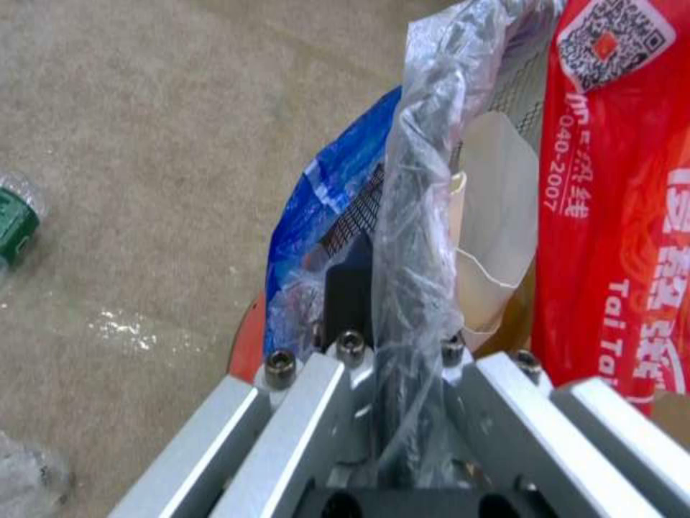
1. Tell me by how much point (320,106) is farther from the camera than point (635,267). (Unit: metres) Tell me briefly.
I'd say 0.655 meters.
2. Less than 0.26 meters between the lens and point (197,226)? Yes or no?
No.
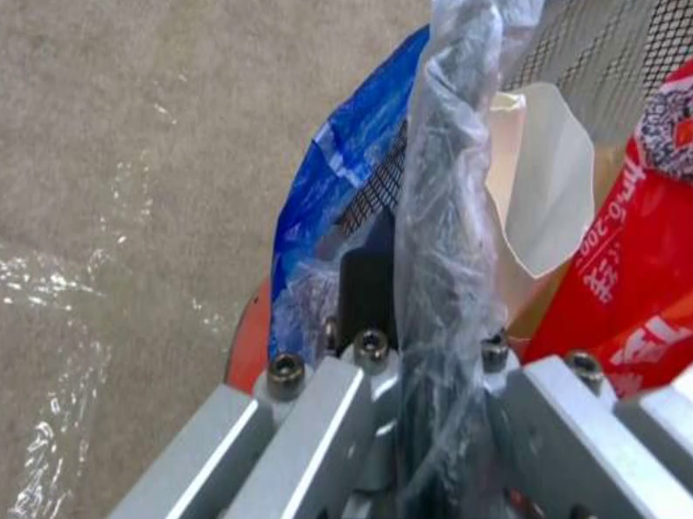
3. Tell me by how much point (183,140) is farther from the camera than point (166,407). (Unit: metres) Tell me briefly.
I'd say 0.096 meters.
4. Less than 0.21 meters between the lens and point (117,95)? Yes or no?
No.
